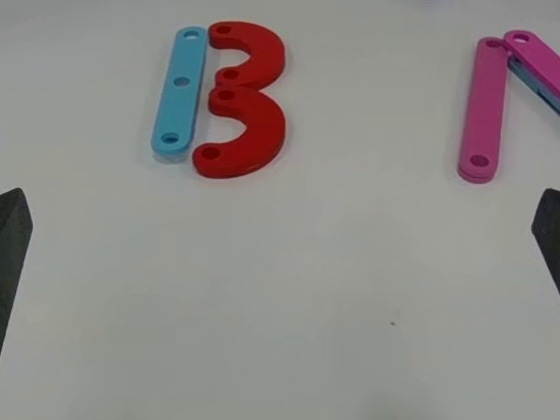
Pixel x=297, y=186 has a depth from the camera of 32 centimetres.
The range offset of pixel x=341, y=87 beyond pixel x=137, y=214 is 7 centimetres.
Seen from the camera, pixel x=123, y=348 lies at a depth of 26 centimetres.
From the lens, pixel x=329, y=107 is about 37 centimetres away.
